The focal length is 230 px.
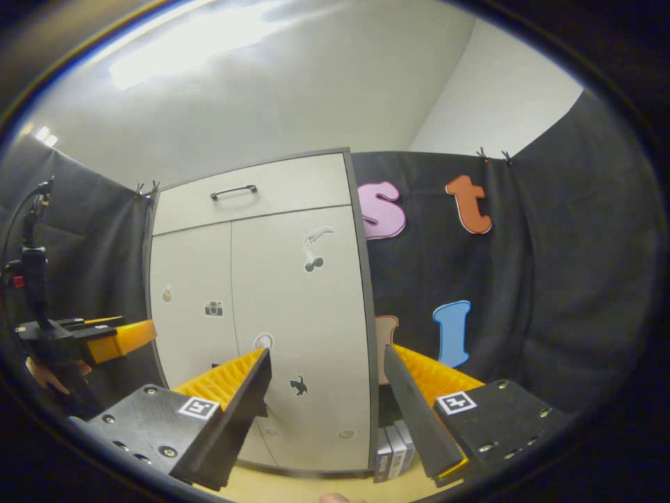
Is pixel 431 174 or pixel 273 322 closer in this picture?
pixel 273 322

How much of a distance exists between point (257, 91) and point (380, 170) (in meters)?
1.515

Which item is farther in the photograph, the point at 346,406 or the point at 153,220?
the point at 153,220

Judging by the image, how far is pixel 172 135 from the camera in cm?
144.5

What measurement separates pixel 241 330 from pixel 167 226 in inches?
14.06

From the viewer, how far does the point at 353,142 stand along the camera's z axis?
2265 mm

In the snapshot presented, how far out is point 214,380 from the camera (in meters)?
0.088

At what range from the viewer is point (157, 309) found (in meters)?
0.397

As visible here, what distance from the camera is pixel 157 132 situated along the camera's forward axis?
50.98 inches

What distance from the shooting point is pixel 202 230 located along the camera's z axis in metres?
0.443

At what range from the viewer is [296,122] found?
1823mm

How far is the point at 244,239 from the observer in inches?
17.03

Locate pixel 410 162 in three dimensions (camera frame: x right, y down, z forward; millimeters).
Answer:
(309, -412, 815)

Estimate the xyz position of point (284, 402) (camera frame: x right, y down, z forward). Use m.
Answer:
(-0.099, 0.349, 0.353)

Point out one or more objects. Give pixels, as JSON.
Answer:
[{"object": "yellow wooden floor", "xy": [296, 485]}]

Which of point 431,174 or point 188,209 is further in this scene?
point 431,174

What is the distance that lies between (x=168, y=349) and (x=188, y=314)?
13.6 cm

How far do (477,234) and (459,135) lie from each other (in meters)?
1.268
